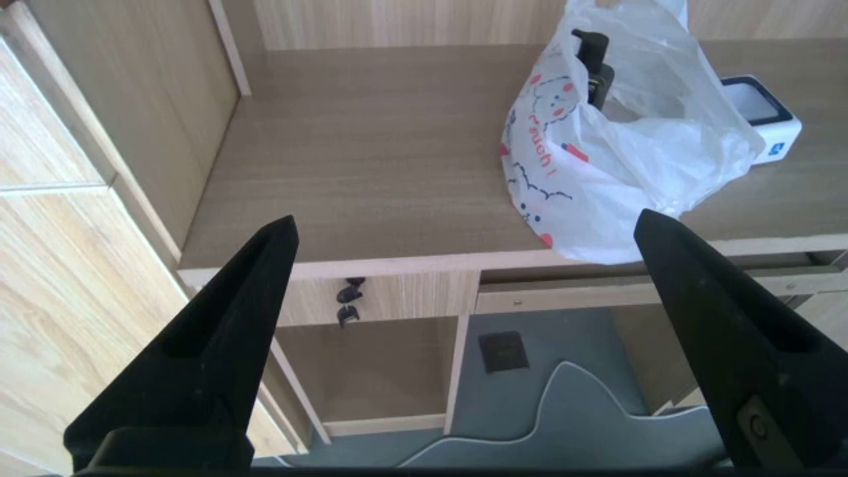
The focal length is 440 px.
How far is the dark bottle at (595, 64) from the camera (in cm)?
50.8
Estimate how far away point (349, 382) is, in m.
0.977
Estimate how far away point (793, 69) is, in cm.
73.3
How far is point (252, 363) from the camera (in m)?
0.102
